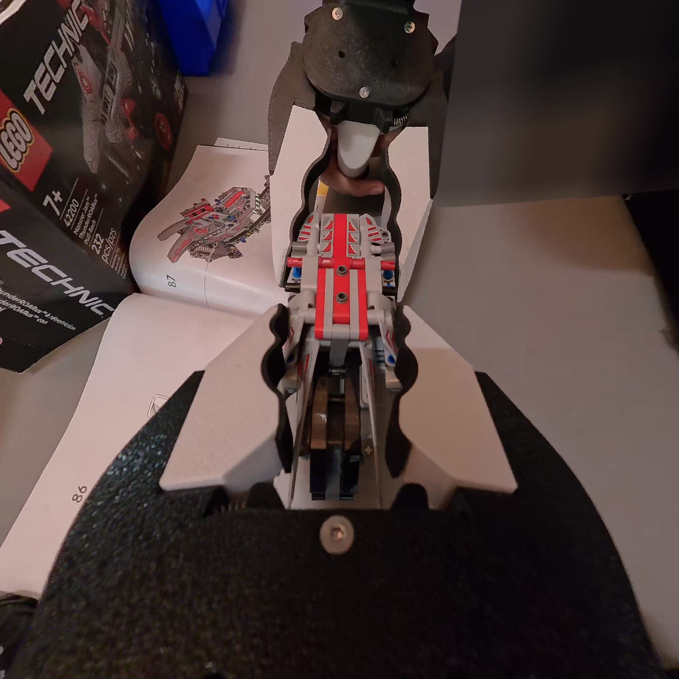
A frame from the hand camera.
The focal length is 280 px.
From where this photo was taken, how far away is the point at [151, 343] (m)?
Approx. 0.22 m
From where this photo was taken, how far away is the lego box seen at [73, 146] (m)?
Approx. 0.16 m
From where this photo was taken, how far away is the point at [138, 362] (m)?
Approx. 0.21 m
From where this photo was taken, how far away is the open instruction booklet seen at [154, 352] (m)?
Approx. 0.21 m
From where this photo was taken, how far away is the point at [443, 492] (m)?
Approx. 0.06 m
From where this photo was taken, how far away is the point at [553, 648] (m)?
Approx. 0.04 m
